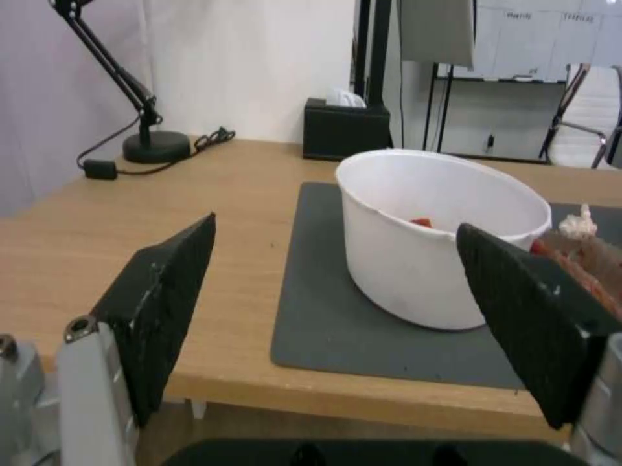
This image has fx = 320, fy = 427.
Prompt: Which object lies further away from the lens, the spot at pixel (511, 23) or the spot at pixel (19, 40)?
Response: The spot at pixel (511, 23)

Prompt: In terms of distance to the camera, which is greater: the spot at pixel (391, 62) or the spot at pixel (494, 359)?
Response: The spot at pixel (391, 62)

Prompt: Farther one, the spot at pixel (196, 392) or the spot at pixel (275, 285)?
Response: The spot at pixel (275, 285)

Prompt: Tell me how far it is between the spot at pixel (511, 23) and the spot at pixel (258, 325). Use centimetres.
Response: 312 cm

